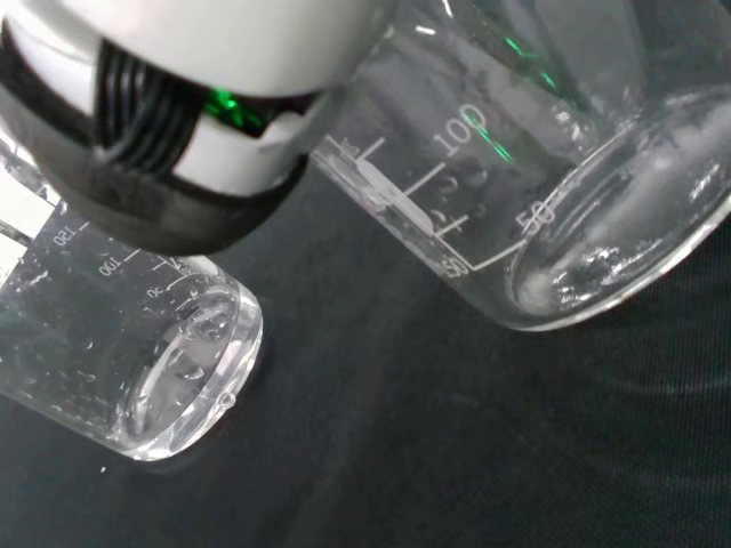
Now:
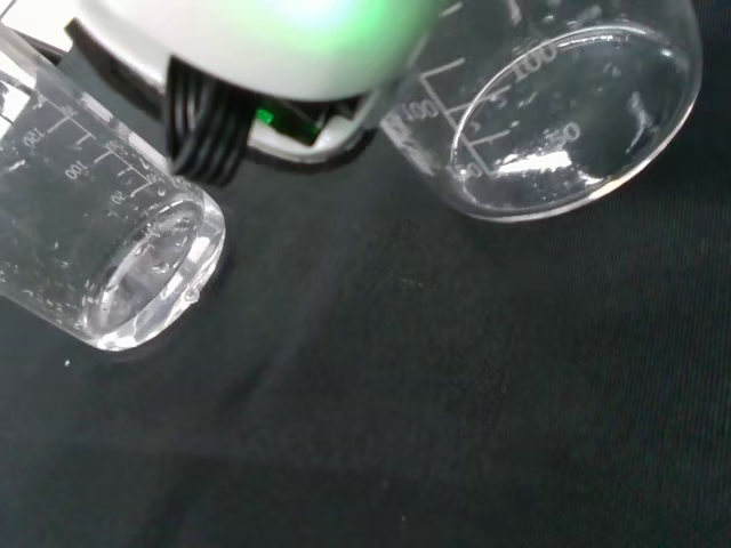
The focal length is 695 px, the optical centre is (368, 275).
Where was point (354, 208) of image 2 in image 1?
[398, 305]
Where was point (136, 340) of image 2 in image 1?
[171, 451]
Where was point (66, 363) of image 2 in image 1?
[102, 470]
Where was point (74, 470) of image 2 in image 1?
out of view
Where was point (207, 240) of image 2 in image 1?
[243, 336]
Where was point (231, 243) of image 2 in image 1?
[268, 340]
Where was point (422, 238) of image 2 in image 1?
[475, 345]
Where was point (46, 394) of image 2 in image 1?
[81, 505]
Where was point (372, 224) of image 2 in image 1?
[419, 325]
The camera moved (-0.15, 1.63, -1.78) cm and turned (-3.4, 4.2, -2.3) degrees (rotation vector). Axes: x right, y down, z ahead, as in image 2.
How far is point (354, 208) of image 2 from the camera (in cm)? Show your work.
Same point in image 1: (398, 305)
Lens distortion: small
Corrected for the turn = (398, 305) rotated by (3.4, -4.2, 2.3) degrees = (347, 264)
Disparity in y = 264 - 208 = 56 px
Pixels from centre = 264 - 275 = -11 px
Depth = (focal length * move down - pixels from centre * move ahead) / disparity = (695 * 1.63 - (-11) * (-1.78)) / 56 = (1132.85 - 19.58) / 56 = 1113.27 / 56 = 19.9 cm
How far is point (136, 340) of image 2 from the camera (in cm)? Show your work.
Same point in image 1: (171, 451)
Lens distortion: small
Corrected for the turn = (171, 451) rotated by (3.4, -4.2, 2.3) degrees = (111, 402)
Disparity in y = 402 - 340 = 62 px
Pixels from centre = 402 - 275 = 127 px
Depth = (focal length * move down - pixels from centre * move ahead) / disparity = (695 * 1.63 - 127 * (-1.78)) / 62 = (1132.85 - (-226.06)) / 62 = 1358.91 / 62 = 21.9 cm
